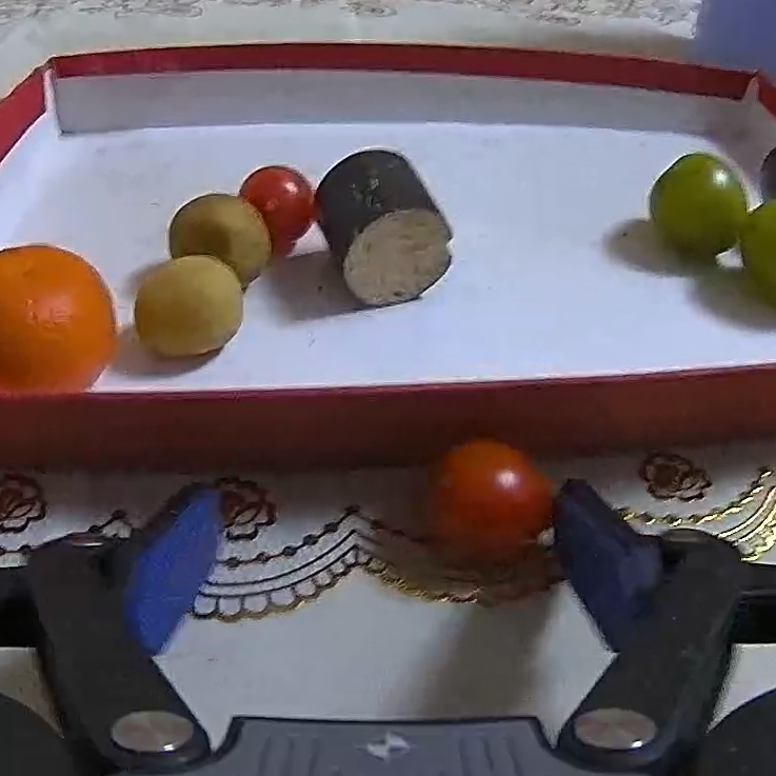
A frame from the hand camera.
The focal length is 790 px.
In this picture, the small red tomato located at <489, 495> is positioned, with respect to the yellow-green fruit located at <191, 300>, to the right.
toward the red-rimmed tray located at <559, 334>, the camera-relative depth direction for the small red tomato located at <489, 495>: farther
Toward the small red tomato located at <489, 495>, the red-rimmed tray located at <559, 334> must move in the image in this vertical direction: down.
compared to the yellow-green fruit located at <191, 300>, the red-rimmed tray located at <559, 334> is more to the right in this shot.
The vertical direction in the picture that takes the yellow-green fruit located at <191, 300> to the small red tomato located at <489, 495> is down.
